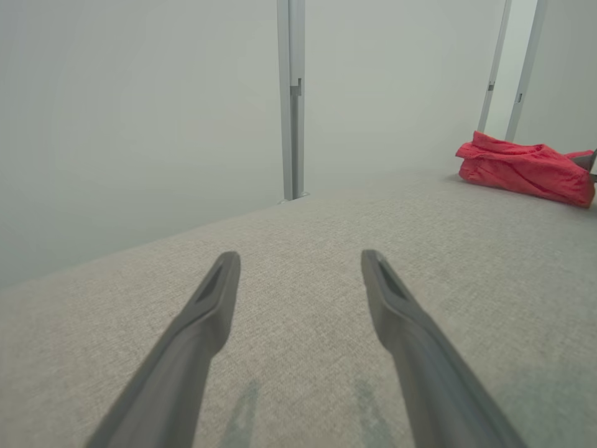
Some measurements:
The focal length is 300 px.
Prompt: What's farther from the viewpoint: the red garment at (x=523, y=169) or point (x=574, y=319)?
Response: The red garment at (x=523, y=169)

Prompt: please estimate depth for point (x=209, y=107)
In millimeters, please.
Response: 569 mm

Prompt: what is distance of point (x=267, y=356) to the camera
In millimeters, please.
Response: 147 mm

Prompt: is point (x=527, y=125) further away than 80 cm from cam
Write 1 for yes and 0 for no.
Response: 1

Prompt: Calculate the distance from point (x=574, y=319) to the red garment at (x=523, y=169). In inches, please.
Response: 10.6 in

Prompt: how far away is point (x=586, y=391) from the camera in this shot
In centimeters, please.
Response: 12.6 cm

